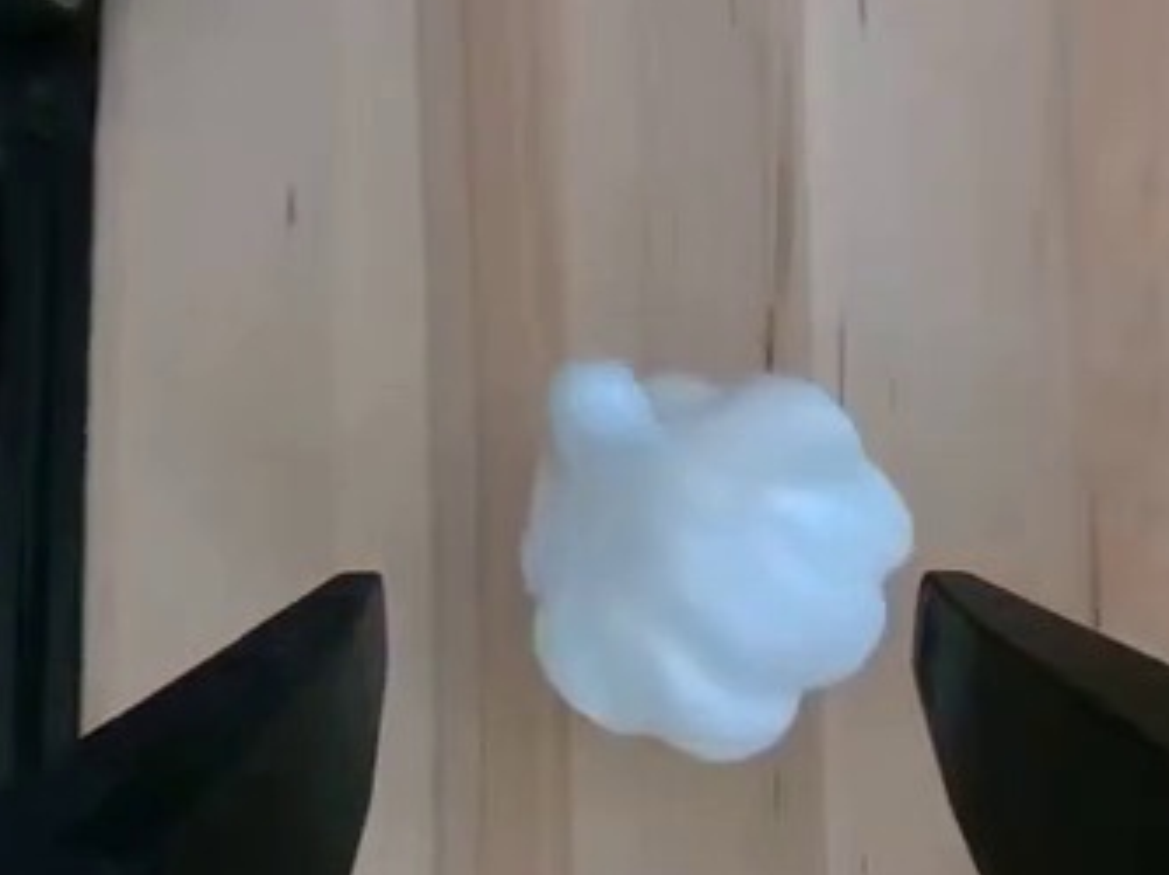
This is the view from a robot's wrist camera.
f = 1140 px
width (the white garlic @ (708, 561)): 2.1 inches.
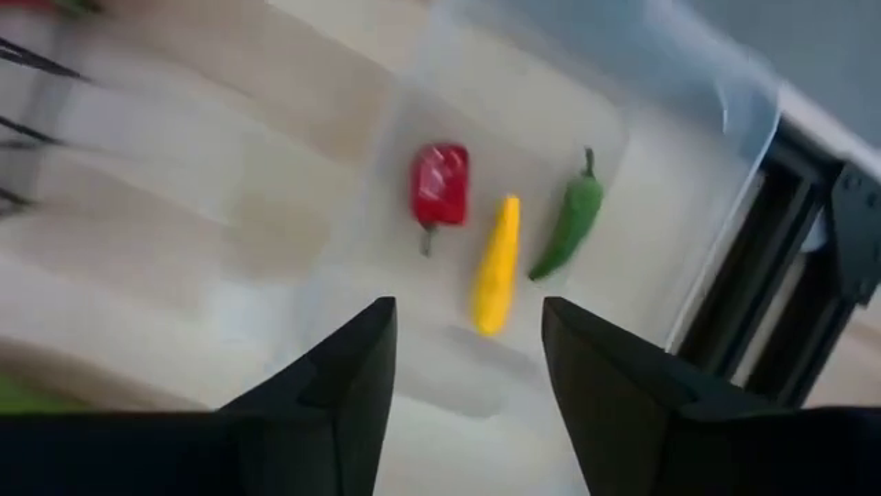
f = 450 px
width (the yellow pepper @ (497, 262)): 0.6 inches.
